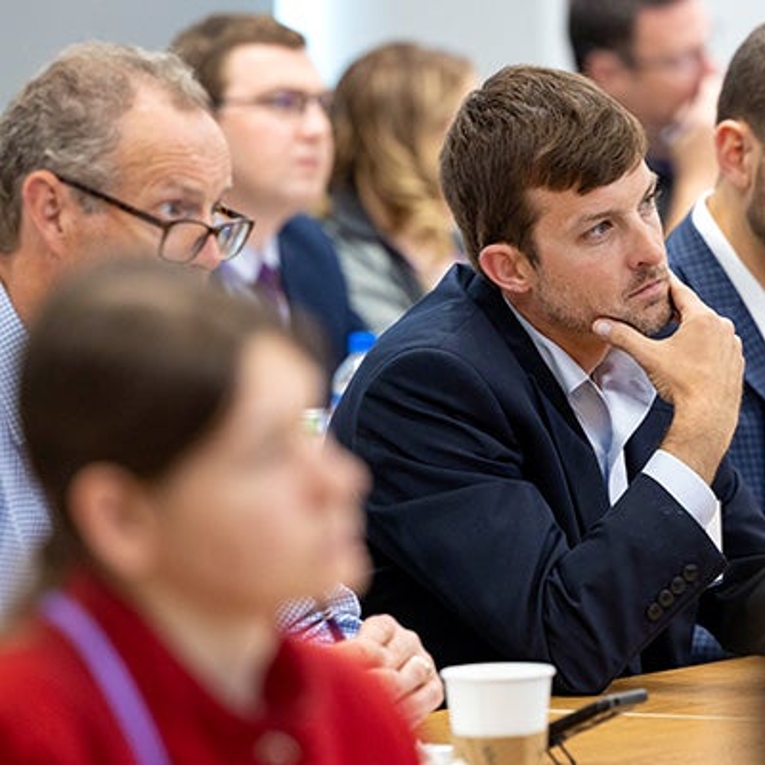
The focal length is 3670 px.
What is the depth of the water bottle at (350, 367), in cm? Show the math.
Edge pixels: (374, 333), (330, 405)
Real span ≈ 19.1 cm
Apparent span = √((374 - 330)² + (405 - 333)²) = 84 px
Distance = focal length · real span / apparent span = 3670 · 19.1 / 84 = 834.5 cm
